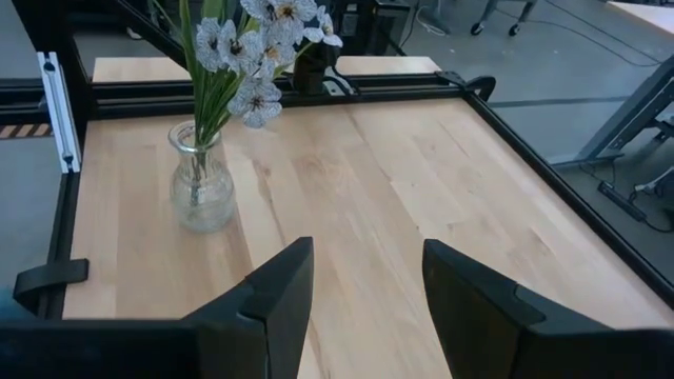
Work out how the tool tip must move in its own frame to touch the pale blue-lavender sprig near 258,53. 6.3 cm left; 6.2 cm up; 14.2 cm forward
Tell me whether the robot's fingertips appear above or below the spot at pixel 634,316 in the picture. above
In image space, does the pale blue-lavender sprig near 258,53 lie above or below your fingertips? above
